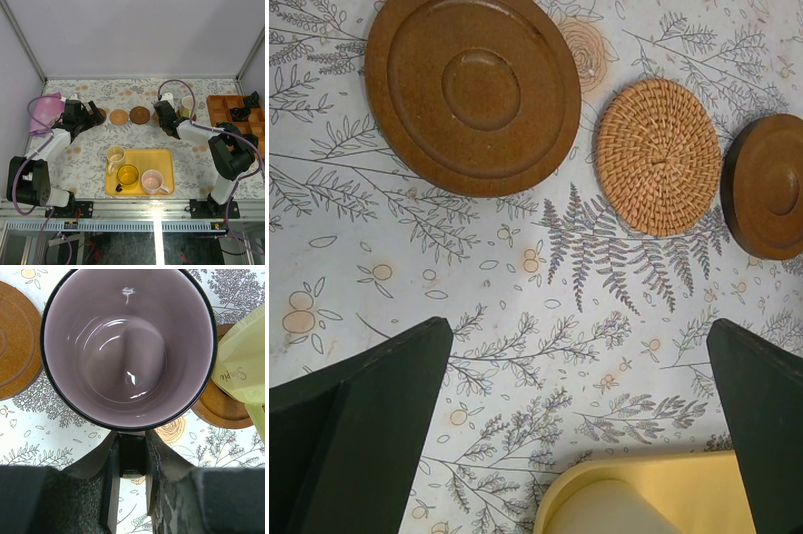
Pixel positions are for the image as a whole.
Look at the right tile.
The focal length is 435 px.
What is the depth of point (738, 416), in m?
0.124
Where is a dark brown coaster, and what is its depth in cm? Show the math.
Position in the image: (472, 91)
Endpoints: (369, 98), (580, 98)
Apparent size = 580 - 369 = 211 px
True size ≈ 10.7 cm
Depth = focal length × true size / apparent size = 435 × 10.7 / 211 = 22.1 cm
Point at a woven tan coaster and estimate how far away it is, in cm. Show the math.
Position in the image: (657, 157)
Endpoints: (653, 234), (662, 79)
Apparent size = √((662 - 653)² + (234 - 79)²) = 155 px
True size ≈ 9.7 cm
Depth = focal length × true size / apparent size = 435 × 9.7 / 155 = 27.2 cm
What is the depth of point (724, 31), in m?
0.299
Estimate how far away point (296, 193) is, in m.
0.193
